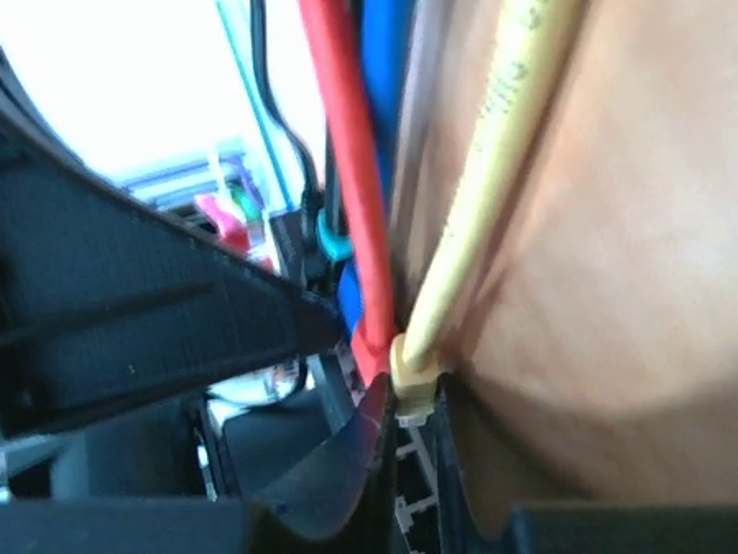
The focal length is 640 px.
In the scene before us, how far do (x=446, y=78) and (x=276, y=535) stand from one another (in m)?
0.069

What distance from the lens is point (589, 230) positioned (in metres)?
0.063

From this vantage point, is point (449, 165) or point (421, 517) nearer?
point (449, 165)

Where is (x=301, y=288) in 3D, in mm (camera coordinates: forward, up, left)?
(168, -3, 17)

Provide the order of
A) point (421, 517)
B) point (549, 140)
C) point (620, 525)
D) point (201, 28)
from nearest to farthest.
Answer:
point (620, 525) → point (549, 140) → point (421, 517) → point (201, 28)

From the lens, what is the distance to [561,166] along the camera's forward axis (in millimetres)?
65

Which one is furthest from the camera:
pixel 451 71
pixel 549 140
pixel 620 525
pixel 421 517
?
pixel 421 517

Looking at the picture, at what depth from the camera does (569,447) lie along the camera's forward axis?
8.7cm

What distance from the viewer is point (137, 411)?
15.2 cm

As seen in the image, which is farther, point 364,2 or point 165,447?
point 165,447

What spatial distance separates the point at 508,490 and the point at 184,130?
55.2cm

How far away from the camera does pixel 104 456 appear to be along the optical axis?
0.269 meters

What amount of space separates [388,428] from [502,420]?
21mm

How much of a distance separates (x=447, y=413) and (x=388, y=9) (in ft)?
0.221

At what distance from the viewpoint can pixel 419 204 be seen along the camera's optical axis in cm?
12.2

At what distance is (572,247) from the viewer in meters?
0.068

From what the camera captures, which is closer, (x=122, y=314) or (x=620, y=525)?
(x=620, y=525)

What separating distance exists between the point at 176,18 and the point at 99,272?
358 mm

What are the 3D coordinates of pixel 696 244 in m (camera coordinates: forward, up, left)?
(0.048, 0.003, -0.026)

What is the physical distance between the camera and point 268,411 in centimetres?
30.2

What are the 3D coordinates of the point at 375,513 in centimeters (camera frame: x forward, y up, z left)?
(9.1, -3.4, -0.1)

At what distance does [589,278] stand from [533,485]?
0.104ft

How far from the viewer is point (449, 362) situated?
13.8 centimetres
